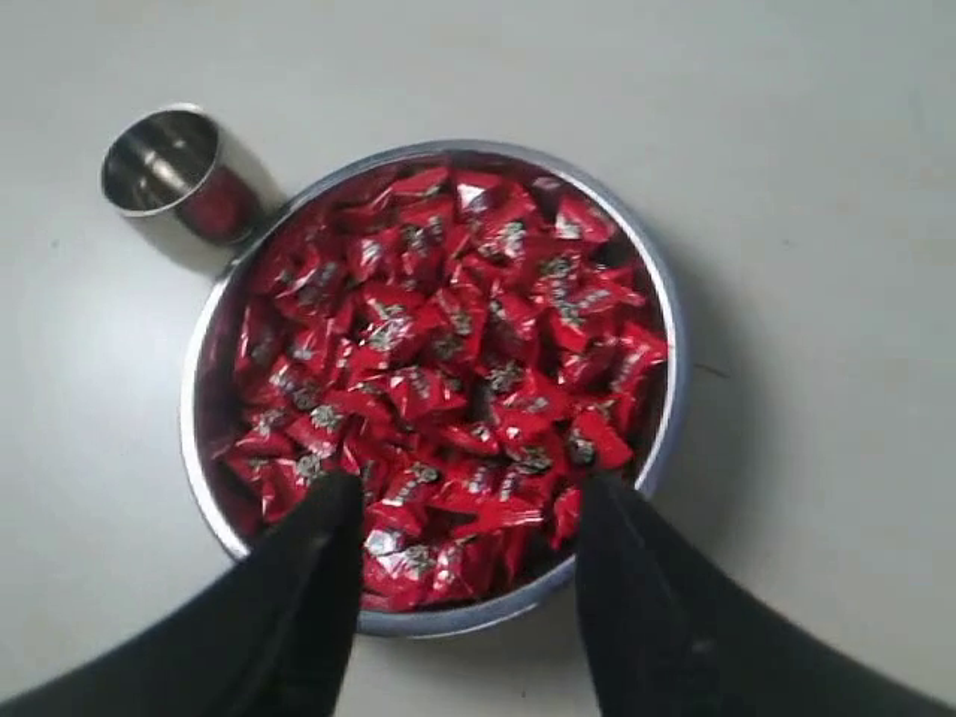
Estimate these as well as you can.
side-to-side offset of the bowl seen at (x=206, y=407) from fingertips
12.5 cm to the left
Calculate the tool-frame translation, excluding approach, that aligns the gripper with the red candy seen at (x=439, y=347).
1.4 cm to the left; 5.7 cm down
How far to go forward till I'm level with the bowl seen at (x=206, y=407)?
21.7 cm
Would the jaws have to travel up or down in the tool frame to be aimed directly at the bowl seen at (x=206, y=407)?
down
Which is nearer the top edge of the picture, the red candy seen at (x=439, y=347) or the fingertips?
the red candy seen at (x=439, y=347)
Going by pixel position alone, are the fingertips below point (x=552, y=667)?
no
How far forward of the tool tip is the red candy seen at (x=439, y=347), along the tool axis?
21.8 cm
